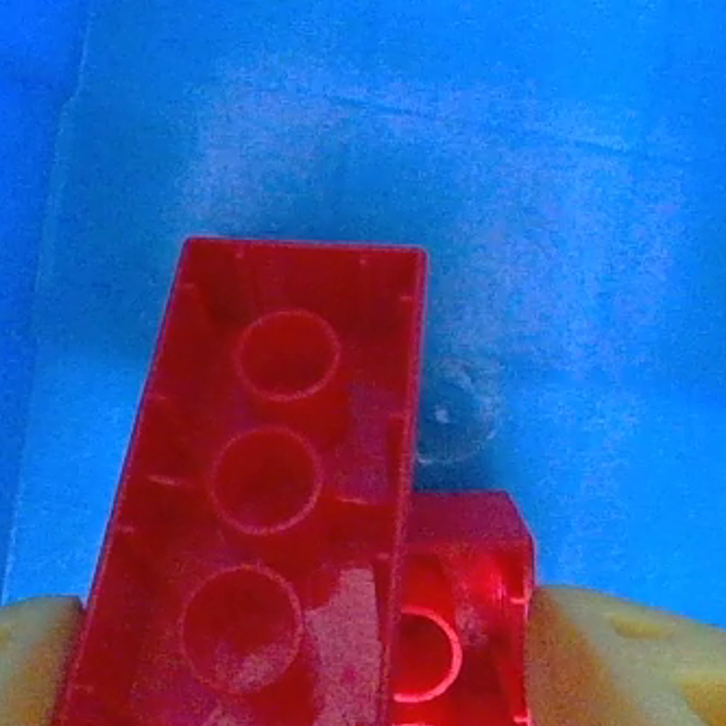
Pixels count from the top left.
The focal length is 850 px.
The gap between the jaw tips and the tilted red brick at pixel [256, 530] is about 1.6cm.
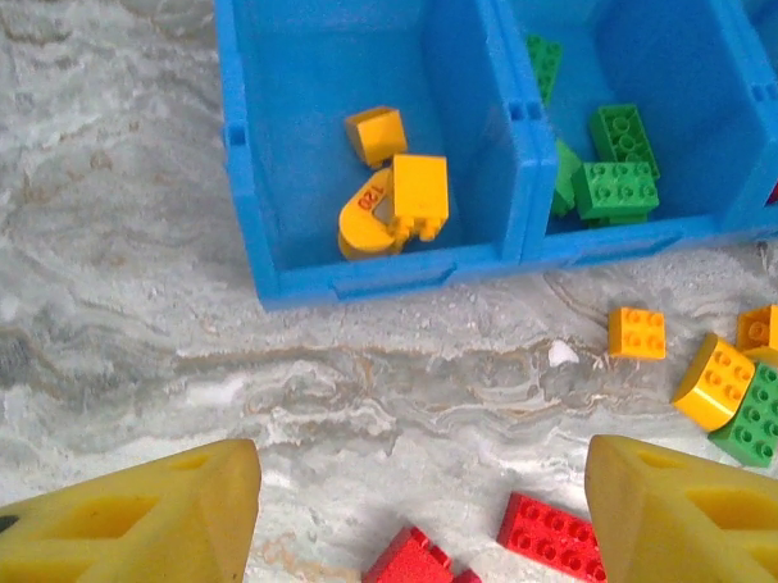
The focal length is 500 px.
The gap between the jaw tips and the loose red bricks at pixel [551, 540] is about 24.6cm.
